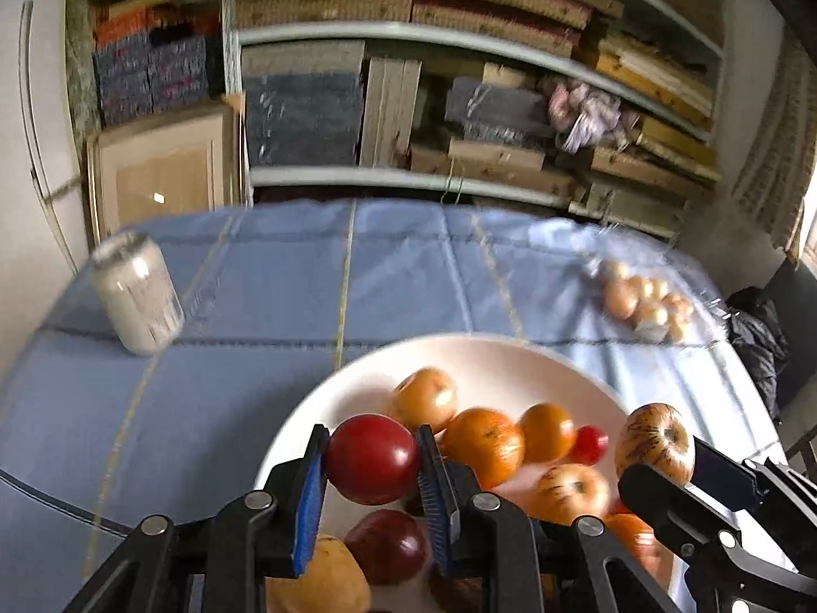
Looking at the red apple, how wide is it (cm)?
About 2.8 cm.

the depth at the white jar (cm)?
About 21.7 cm.

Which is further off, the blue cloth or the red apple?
The blue cloth.

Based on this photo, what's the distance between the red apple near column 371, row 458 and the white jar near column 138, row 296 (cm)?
About 22.2 cm.

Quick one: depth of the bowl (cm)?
About 23.4 cm.

